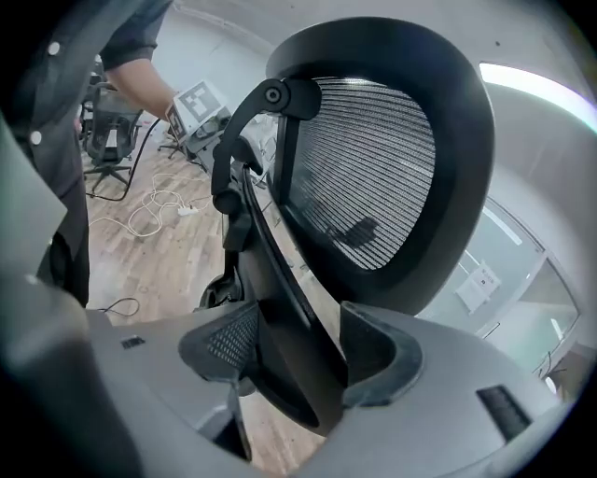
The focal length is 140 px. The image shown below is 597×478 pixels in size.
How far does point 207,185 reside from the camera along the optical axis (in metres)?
1.740

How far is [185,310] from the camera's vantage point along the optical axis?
2.194 ft

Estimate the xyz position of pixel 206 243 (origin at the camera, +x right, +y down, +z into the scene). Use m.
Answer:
(-0.834, 0.058, 1.129)

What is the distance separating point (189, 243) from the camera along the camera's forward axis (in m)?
1.004

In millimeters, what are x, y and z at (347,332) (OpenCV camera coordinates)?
(29, 59, 74)

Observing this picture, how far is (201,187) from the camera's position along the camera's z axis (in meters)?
1.618

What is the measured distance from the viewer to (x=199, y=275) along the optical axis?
88.5 centimetres

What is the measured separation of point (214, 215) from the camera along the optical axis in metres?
1.436

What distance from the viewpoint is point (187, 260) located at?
89.6cm

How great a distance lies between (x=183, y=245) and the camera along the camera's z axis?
0.952 metres

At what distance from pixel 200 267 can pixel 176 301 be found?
0.314 m

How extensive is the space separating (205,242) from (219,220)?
0.390 meters

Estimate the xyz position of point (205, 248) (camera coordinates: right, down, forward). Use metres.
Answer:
(-0.811, 0.104, 1.083)

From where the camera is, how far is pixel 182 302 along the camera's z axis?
2.257ft

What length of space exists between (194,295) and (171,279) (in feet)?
0.637
